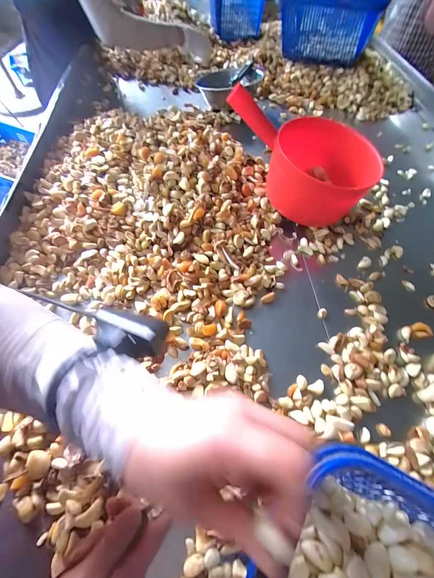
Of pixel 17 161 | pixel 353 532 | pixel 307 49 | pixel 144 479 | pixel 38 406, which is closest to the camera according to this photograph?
pixel 144 479

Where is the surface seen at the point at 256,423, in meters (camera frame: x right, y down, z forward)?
(0.023, 0.075, 0.142)

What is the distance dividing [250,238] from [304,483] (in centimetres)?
43.4

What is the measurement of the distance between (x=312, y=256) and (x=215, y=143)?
1.186 ft

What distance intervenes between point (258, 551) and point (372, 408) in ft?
1.03

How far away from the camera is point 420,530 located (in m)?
0.22

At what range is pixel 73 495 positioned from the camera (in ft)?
1.02

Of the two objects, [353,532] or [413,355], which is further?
[413,355]

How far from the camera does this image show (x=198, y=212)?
50.7 centimetres

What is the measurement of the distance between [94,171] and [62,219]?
126 millimetres

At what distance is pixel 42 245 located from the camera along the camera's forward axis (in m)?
0.49

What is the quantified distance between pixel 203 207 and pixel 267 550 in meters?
0.49

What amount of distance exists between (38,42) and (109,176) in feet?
2.17

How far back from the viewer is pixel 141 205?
1.674 feet

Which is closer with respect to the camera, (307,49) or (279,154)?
(279,154)

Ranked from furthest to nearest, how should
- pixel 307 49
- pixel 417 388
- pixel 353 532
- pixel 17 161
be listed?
pixel 17 161 → pixel 307 49 → pixel 417 388 → pixel 353 532

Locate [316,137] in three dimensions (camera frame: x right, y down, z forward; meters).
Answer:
(0.213, -0.327, 0.511)

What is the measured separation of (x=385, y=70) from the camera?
0.84m

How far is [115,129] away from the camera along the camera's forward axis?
60.9 cm

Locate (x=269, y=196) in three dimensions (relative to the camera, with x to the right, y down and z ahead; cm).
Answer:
(12.1, -21.0, 54.6)

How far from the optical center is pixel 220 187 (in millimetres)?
536

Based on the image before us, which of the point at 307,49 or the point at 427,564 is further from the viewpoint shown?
the point at 307,49

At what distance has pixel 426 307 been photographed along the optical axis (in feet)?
1.52
